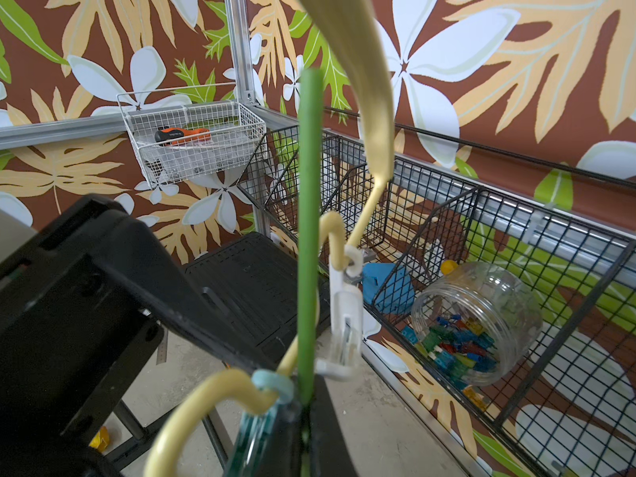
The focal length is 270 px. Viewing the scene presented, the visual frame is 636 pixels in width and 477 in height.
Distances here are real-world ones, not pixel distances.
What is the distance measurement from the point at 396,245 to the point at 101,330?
404 mm

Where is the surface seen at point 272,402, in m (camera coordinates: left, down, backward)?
(0.013, 0.044, -0.077)

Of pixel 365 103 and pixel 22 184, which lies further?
pixel 22 184

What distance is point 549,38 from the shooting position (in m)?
0.227

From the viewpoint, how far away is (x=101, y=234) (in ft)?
0.311

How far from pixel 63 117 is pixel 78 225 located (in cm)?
60.6

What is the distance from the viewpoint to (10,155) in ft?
1.547

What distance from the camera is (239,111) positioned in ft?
2.208

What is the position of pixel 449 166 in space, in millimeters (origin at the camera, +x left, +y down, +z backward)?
(-156, -80, -329)

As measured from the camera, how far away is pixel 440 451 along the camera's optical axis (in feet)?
1.457

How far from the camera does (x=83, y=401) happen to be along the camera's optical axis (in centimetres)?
10.1

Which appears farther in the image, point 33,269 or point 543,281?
point 543,281

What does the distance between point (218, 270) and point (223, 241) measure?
8.19 inches

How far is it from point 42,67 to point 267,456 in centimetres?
70.6

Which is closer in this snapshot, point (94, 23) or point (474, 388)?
point (474, 388)

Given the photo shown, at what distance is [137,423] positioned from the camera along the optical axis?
0.402 metres

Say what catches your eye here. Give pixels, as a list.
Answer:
- teal clothespin (267, 386)

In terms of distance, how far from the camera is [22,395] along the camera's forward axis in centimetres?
8.1
